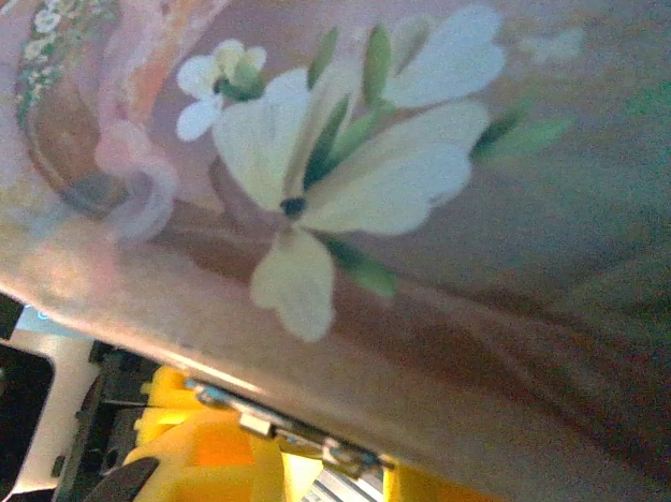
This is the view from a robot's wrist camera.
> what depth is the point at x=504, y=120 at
approx. 5.5 cm
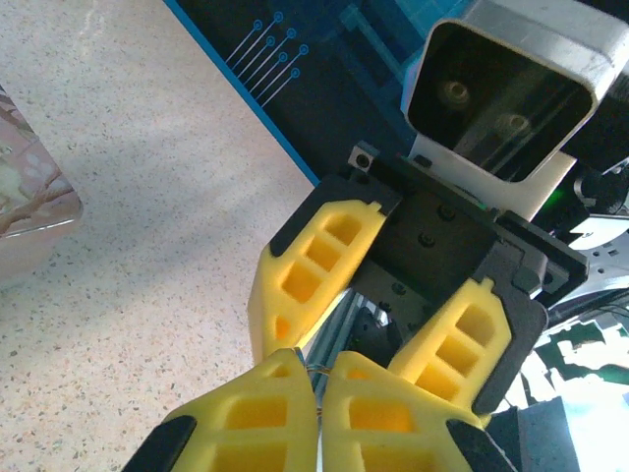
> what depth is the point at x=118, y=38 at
approx. 51.2 cm
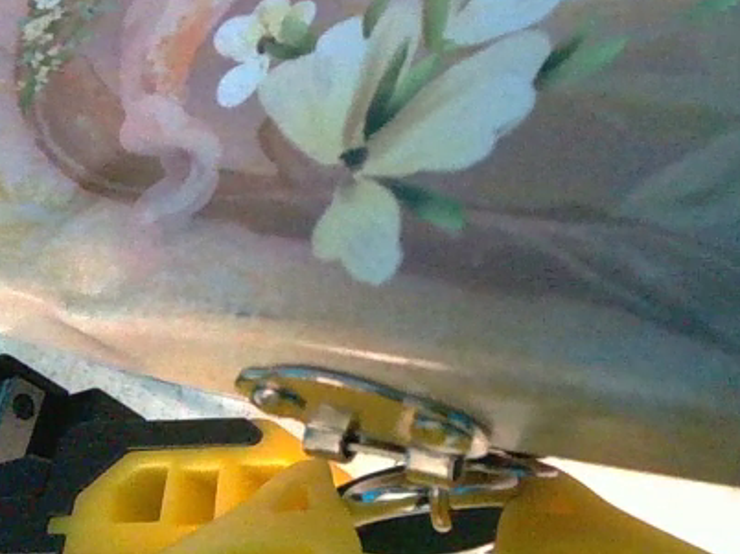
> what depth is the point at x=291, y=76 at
approx. 8.7 cm
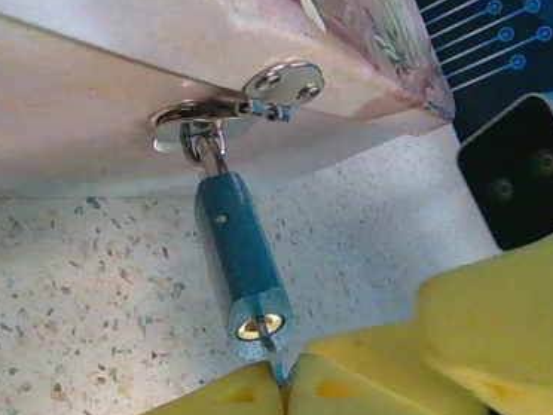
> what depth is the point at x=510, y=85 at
approx. 69.8 cm
